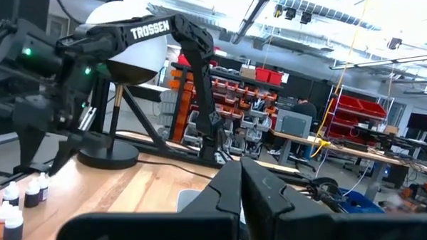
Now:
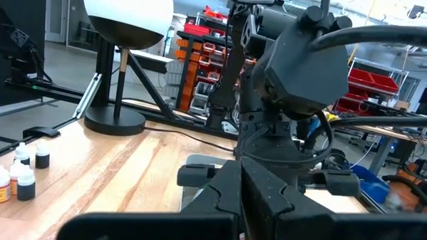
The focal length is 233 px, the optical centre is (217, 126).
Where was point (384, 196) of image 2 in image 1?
hidden
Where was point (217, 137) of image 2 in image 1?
[210, 169]
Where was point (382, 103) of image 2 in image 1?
[372, 128]
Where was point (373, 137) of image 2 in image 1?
[366, 162]
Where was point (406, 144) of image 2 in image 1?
[399, 169]
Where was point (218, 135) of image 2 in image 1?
[211, 166]
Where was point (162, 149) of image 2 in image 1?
[155, 183]
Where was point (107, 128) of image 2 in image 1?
[100, 162]
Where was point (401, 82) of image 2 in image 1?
[388, 107]
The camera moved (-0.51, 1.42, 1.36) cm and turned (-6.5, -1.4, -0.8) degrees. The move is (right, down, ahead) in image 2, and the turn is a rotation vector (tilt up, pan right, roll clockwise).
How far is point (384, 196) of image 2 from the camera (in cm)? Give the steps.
Same point in image 1: hidden, so can't triangulate
Estimated depth ≈ 232.1 cm
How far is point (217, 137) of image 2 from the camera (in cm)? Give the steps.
Same point in image 1: (210, 169)
Lens distortion: small
Without the rotation = (210, 169) rotated by (6.5, 1.4, 0.8) degrees = (215, 142)
Parallax in y = 142 - 137 = 5 px, too small to triangulate
Estimated depth ≈ 71.7 cm
